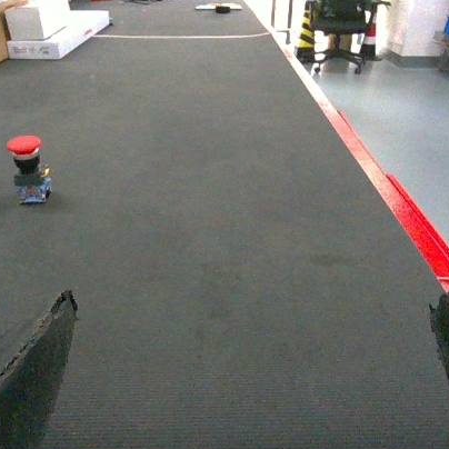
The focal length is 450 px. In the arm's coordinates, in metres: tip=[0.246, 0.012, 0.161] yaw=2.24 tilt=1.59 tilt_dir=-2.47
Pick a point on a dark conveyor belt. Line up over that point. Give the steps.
Dark conveyor belt: pixel (253, 293)
Going straight down, the gripper lands: below the picture
Gap right in the picture ≈ 0.029 m
Gap up in the picture ≈ 0.249 m
Picture right, in the arm's axes = (cos(yaw), sin(yaw)) = (cos(2.24), sin(2.24)) = (-0.620, 0.784)
Picture up, in the arm's axes = (-sin(yaw), cos(yaw)) = (-0.784, -0.620)
Move = gap right × picture right + gap up × picture up = 0.029 × (-0.620, 0.784) + 0.249 × (-0.784, -0.620) = (-0.213, -0.132) m
New position = tip + move = (0.246, 0.012) + (-0.213, -0.132) = (0.033, -0.120) m
Distance to move = √((-0.213)² + (-0.132)²) = 0.251 m
Lined up before moving (within 0.02 m)? 0.251 ≥ 0.02, so no
